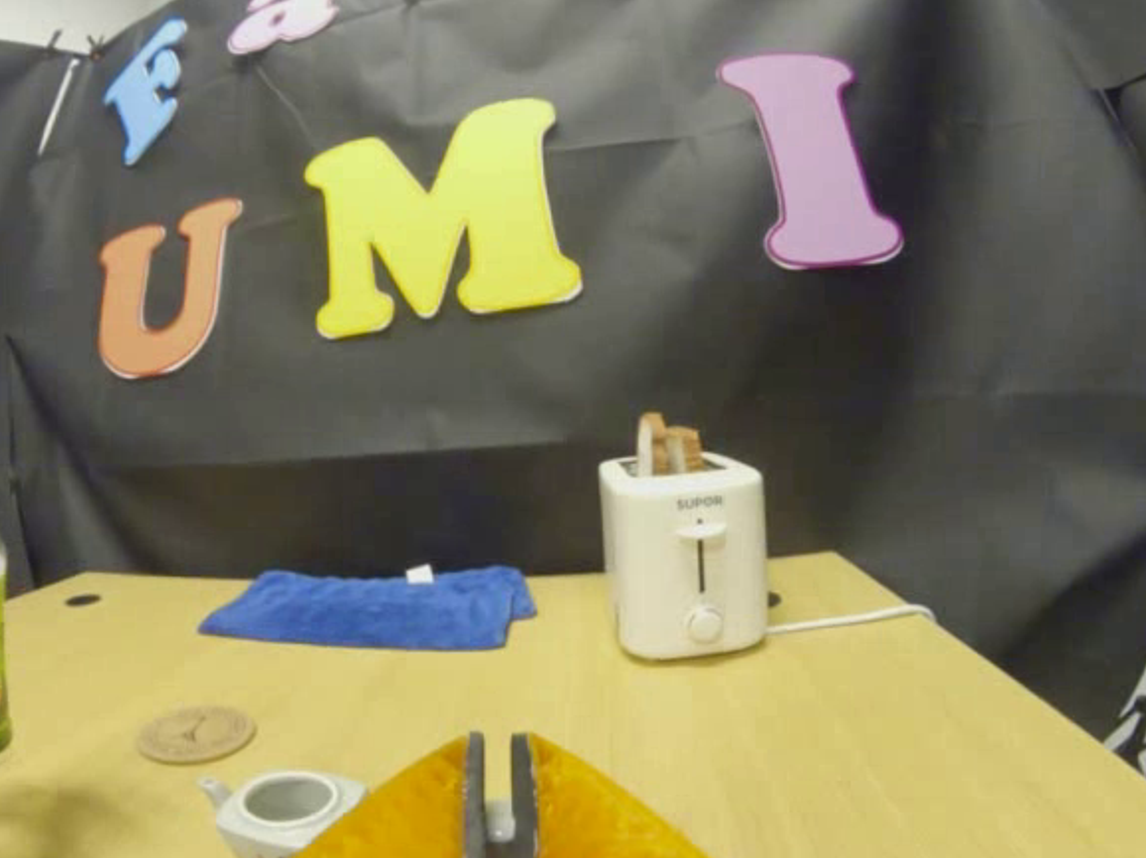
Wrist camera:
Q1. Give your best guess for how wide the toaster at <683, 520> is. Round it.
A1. Approx. 13 cm.

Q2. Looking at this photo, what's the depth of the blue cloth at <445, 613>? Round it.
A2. Approx. 68 cm.

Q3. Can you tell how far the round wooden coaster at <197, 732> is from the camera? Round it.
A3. Approx. 43 cm.

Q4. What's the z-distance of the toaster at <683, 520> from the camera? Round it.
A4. Approx. 49 cm.

